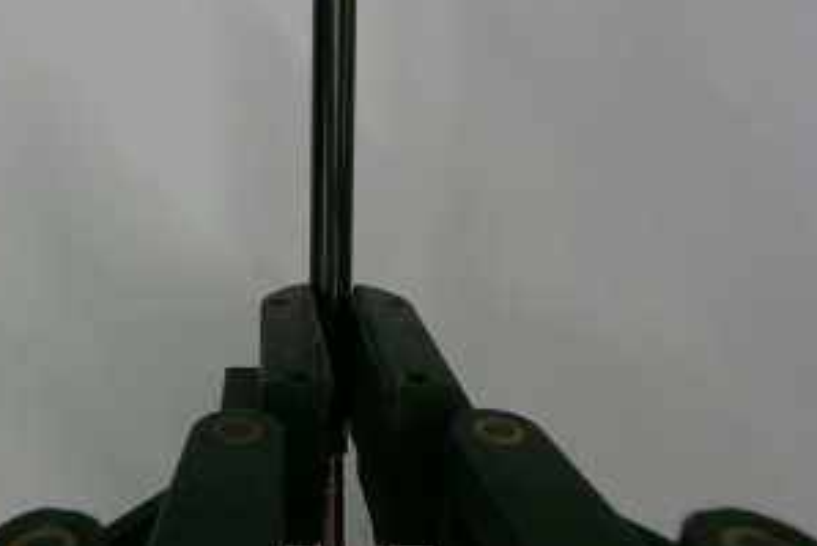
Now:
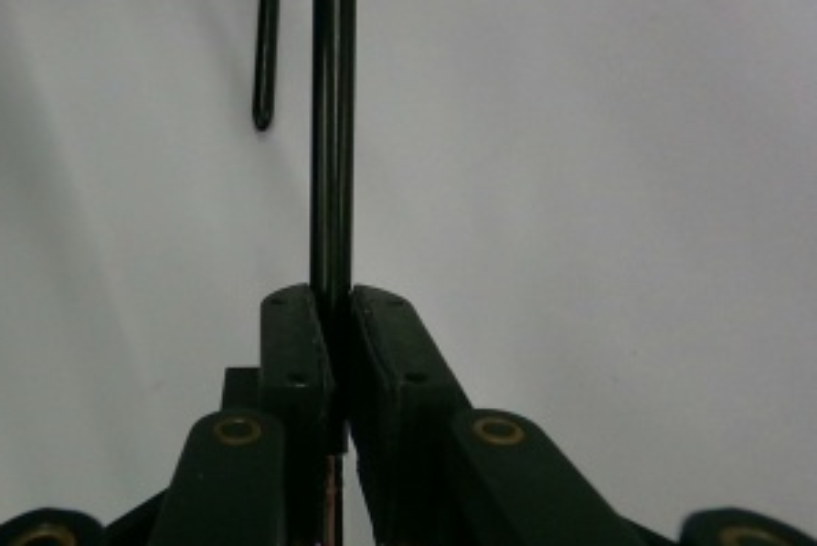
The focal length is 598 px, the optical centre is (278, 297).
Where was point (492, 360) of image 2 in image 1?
[110, 240]
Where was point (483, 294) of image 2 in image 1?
[88, 164]
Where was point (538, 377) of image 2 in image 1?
[165, 247]
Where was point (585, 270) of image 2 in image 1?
[197, 107]
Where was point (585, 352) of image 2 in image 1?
[211, 205]
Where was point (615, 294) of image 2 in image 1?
[235, 129]
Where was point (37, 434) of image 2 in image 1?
out of view
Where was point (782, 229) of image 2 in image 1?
[403, 10]
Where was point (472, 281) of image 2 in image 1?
[73, 151]
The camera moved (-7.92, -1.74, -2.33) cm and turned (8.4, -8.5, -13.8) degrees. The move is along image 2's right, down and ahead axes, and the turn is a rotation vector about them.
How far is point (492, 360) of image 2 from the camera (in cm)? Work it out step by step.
Match in image 1: (110, 240)
Lens distortion: small
Corrected for the turn = (110, 240) rotated by (-8.4, 8.5, 13.8) degrees = (210, 301)
Disparity in x = 210 - 492 = -282 px
Pixels from centre = 210 - 278 = -68 px
Depth = (focal length × move right - pixels from centre × move ahead) / disparity = (598 × (-7.92) - (-68) × (-2.33)) / (-282) = (-4736.16 - 158.44) / (-282) = -4894.6 / (-282) = 17.4 cm
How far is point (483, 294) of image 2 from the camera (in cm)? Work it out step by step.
Match in image 1: (88, 164)
Lens distortion: small
Corrected for the turn = (88, 164) rotated by (-8.4, 8.5, 13.8) degrees = (209, 227)
Disparity in x = 209 - 483 = -274 px
Pixels from centre = 209 - 278 = -69 px
Depth = (focal length × move right - pixels from centre × move ahead) / disparity = (598 × (-7.92) - (-69) × (-2.33)) / (-274) = (-4736.16 - 160.77) / (-274) = -4896.93 / (-274) = 17.9 cm
